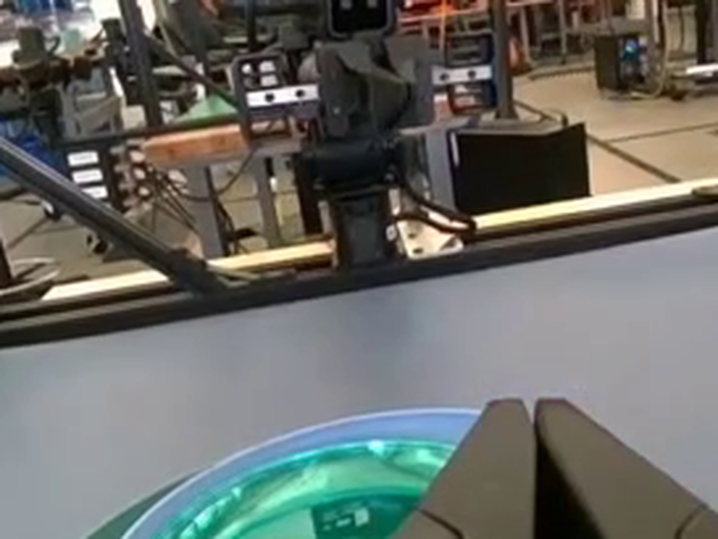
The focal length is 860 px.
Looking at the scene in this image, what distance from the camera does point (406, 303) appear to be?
27.80 inches

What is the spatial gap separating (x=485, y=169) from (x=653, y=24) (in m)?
3.256

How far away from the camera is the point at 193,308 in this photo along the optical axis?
765 millimetres

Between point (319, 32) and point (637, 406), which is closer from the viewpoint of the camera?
point (637, 406)

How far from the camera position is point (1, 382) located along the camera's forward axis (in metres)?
0.684

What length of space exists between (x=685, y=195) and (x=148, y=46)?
186.7 centimetres

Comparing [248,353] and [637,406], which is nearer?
[637,406]

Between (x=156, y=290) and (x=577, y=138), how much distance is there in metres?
2.423

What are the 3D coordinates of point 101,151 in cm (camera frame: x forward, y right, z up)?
(217.7, -62.5, 28.8)

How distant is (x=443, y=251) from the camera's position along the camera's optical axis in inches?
30.64

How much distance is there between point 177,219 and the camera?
2367mm

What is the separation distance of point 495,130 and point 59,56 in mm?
1445

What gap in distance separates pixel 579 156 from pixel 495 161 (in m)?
0.304

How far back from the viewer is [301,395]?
571 millimetres

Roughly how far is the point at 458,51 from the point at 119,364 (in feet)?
1.155

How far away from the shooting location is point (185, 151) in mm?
2081

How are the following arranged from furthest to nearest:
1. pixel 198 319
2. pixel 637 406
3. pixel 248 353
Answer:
pixel 198 319, pixel 248 353, pixel 637 406

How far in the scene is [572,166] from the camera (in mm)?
2992

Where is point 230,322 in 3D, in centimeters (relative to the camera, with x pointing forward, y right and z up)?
(73.5, -10.7, -4.5)

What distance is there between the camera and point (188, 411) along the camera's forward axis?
1.898 feet

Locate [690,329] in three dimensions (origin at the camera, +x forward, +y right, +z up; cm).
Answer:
(56.5, 22.8, -4.1)

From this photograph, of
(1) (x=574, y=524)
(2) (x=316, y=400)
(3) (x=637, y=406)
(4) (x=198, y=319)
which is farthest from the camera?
(4) (x=198, y=319)

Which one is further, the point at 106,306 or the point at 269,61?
the point at 106,306
